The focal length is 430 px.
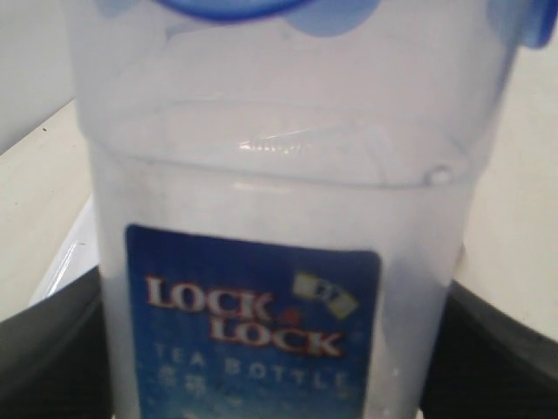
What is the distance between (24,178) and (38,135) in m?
0.125

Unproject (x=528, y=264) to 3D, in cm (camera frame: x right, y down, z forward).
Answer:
(13.5, 4.0, 23.3)

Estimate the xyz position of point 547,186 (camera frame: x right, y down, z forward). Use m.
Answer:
(0.176, -0.002, 0.282)

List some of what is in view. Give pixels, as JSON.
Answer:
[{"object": "blue lid", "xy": [219, 8]}, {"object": "clear container", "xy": [279, 175]}]

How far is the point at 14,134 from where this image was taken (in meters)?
0.560

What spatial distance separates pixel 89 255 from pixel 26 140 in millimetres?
318

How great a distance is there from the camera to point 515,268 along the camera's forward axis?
0.763ft

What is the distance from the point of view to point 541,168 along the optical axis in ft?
0.980

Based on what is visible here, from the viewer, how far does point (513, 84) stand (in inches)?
16.22

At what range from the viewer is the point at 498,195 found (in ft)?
0.932

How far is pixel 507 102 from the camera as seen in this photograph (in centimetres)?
38.5

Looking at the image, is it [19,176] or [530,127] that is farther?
[19,176]

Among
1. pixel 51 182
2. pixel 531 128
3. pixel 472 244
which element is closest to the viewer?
pixel 472 244

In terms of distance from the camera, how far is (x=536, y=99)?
379 mm

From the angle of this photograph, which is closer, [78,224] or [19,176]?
[78,224]

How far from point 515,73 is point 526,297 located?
0.959 ft

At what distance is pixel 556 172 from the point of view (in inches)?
11.50

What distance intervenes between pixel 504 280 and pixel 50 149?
1.607ft
